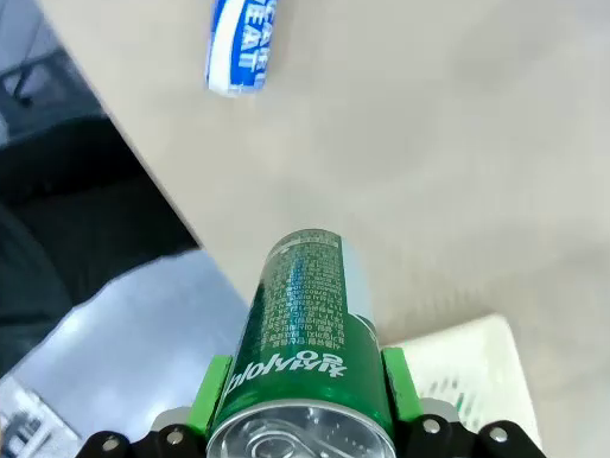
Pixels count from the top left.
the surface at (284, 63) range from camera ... 36.1 cm
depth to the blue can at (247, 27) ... 31.3 cm
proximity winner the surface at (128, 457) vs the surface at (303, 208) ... the surface at (128, 457)
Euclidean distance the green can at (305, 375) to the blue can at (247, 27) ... 29.1 cm
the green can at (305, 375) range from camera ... 10.3 cm
